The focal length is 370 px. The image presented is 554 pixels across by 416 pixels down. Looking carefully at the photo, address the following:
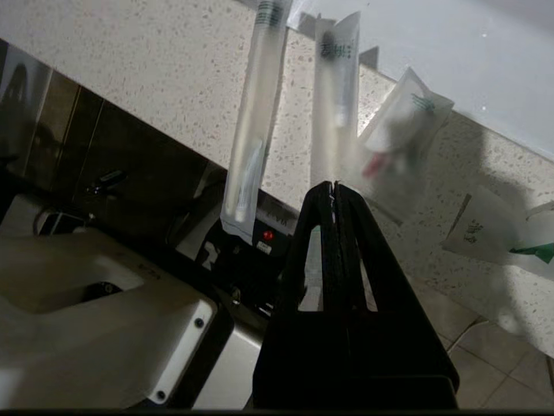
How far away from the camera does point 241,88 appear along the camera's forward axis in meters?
0.322

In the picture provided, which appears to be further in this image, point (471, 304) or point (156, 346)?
point (156, 346)

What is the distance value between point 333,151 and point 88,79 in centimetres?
24.9

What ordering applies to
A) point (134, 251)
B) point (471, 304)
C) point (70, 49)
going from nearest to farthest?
point (471, 304) < point (70, 49) < point (134, 251)

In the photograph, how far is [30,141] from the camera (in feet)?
2.428

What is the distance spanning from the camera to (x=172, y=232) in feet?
3.755

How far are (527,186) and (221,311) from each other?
0.335 meters

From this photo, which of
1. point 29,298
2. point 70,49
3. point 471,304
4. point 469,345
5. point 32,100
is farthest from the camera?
point 469,345

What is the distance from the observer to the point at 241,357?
0.413 metres

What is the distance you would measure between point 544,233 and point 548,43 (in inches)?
9.67

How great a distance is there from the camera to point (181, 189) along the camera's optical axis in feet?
4.055

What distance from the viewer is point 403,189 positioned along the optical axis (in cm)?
28.5

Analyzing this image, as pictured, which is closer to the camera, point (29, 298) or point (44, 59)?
point (29, 298)

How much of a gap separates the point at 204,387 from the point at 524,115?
0.456 metres

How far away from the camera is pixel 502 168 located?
266mm

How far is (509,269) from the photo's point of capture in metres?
0.277

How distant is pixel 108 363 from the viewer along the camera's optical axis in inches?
12.20

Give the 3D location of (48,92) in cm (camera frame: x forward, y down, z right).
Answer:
(70.9, -21.0, -41.4)

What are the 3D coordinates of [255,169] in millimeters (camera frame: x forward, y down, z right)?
(320, -33, -17)

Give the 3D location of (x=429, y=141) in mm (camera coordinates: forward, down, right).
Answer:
(271, -50, 114)

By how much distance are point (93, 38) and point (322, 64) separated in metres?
0.223

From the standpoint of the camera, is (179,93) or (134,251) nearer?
(179,93)

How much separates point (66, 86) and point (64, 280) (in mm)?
469
